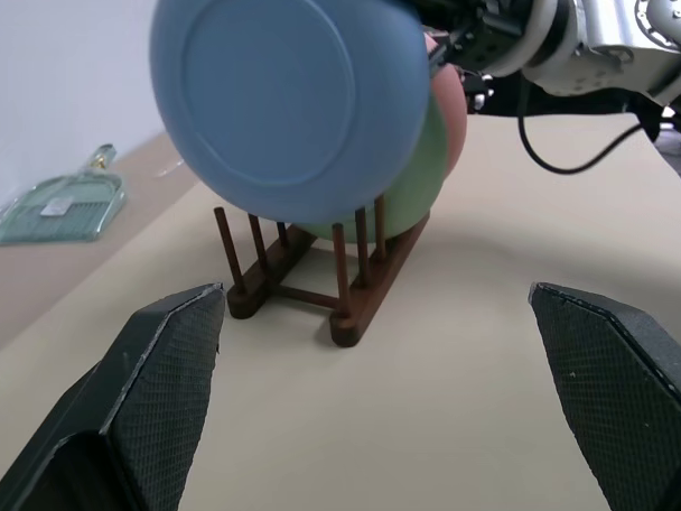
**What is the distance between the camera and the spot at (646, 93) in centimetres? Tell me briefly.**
About 30.0 centimeters.

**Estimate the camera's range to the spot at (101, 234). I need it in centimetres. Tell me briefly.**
Somewhere near 50.8 centimeters.

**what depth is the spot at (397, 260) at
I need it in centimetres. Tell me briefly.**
It's 37.7 centimeters away.

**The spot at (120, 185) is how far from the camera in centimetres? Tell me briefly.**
I'd say 56.5 centimeters.

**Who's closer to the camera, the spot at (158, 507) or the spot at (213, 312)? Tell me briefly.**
That's the spot at (158, 507).

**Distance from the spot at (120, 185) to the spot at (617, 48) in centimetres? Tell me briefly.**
It's about 54.0 centimeters.

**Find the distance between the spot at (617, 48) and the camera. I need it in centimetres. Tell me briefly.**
Approximately 27.0 centimeters.

